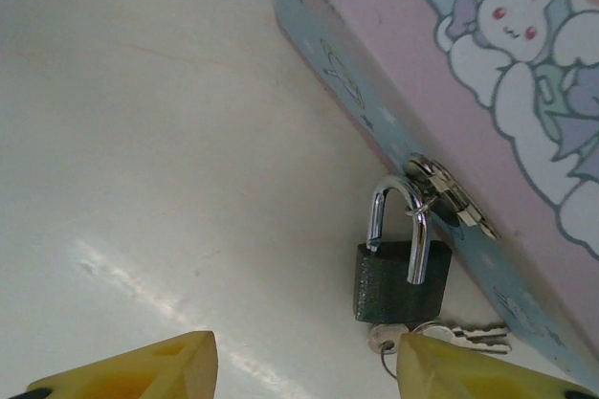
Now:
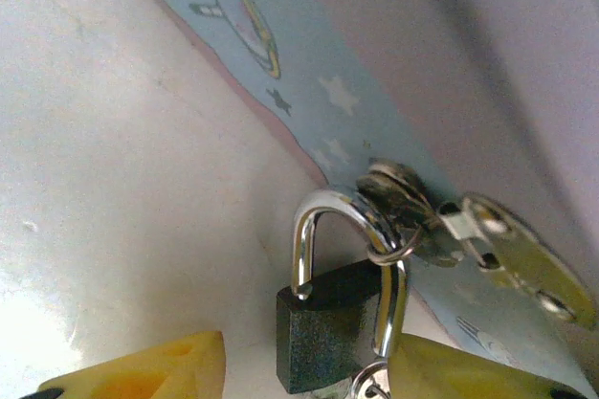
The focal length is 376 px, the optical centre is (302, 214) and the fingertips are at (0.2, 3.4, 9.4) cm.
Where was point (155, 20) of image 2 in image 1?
[307, 76]
